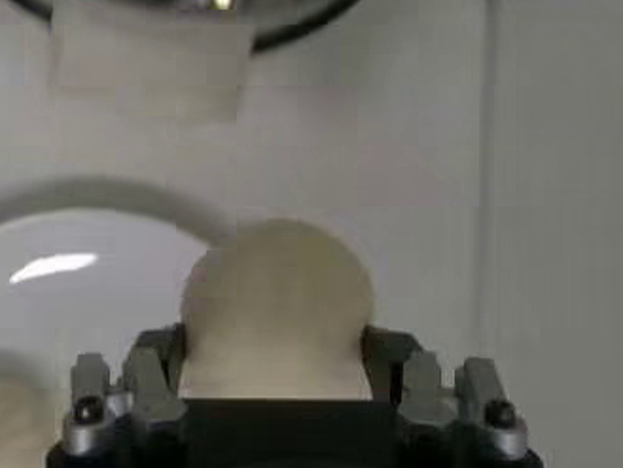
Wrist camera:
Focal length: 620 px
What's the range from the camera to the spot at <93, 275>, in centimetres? 44.9 cm
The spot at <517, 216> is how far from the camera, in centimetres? 55.7 cm
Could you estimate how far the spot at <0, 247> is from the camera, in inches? 16.9 in
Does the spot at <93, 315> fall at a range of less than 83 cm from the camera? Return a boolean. True
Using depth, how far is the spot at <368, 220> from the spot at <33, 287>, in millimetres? 281 mm
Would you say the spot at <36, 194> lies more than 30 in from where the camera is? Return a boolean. False
